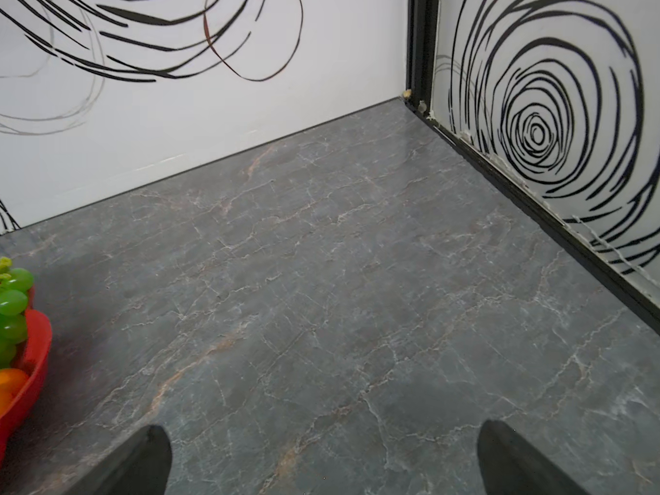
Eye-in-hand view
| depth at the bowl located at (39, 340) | 24 centimetres |
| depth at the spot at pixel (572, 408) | 20 centimetres |
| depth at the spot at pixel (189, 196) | 41 centimetres |
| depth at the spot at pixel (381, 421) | 21 centimetres |
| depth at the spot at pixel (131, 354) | 27 centimetres |
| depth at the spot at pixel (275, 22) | 41 centimetres |
